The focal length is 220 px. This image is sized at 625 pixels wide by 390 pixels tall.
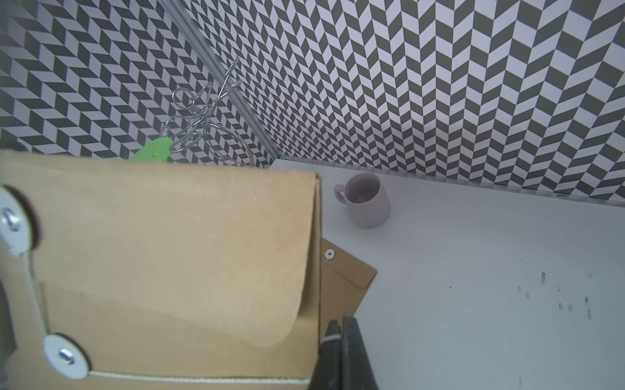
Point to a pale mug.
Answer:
(366, 202)

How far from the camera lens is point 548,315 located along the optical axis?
1.069 ft

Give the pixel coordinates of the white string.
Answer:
[202,378]

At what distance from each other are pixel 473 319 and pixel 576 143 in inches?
12.19

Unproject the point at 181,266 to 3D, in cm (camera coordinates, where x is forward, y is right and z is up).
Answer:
(7.6, -5.1, -2.1)

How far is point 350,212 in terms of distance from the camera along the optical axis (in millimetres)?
508

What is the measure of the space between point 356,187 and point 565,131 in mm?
367

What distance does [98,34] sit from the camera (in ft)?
1.540

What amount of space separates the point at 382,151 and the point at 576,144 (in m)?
0.348

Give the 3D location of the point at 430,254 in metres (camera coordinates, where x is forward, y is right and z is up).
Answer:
(0.439, 0.207, -0.096)

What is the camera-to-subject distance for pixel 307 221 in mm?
70

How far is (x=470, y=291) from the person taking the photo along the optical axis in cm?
37.8

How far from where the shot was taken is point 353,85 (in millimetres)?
482

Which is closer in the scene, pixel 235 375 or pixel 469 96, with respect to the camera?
pixel 235 375

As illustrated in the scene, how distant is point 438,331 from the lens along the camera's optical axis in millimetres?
363

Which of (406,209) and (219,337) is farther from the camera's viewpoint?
(406,209)

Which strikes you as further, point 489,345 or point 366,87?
point 366,87

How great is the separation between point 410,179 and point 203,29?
677 mm

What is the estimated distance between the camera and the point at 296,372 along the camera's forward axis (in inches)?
3.31
